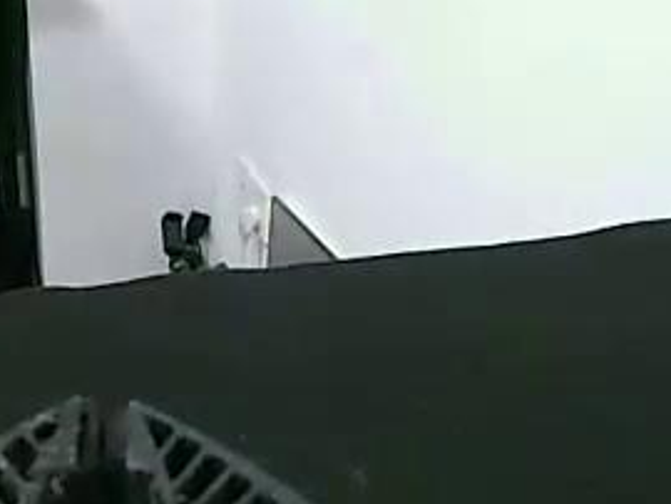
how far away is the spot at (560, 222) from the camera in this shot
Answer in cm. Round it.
That's 86 centimeters.
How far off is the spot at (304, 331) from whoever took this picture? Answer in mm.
About 434 millimeters.
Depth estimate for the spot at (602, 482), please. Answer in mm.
362 millimeters.
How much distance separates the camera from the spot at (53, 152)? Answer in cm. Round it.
It's 153 centimeters away.
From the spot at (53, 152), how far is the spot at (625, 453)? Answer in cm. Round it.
It comes to 127 centimeters.
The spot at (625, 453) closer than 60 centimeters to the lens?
yes
